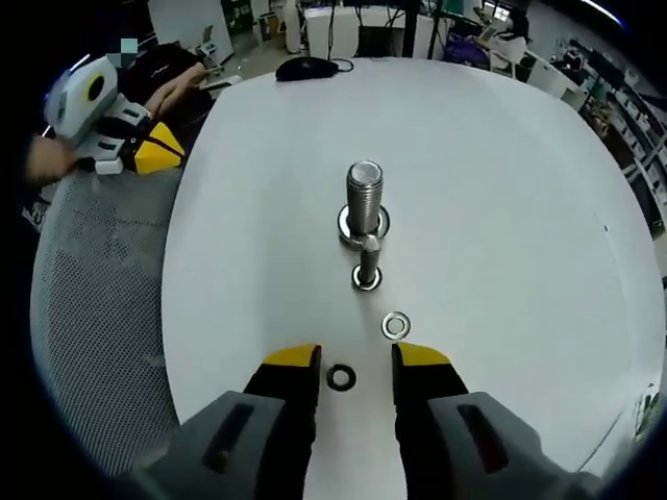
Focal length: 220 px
[request] is the point at (x=484, y=133) nearer to camera compared to the point at (x=385, y=357)
[reply] No.
[request] Is there a white desk in this image?
[reply] Yes.
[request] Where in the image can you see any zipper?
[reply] I can't tell, because I don't see any zipper.
[request] Where in the image can you see a threaded stud?
[reply] (x=366, y=259)
[request] I'd like to know the distance between the point at (x=477, y=175) and the point at (x=431, y=289).
[reply] 13.7 cm.
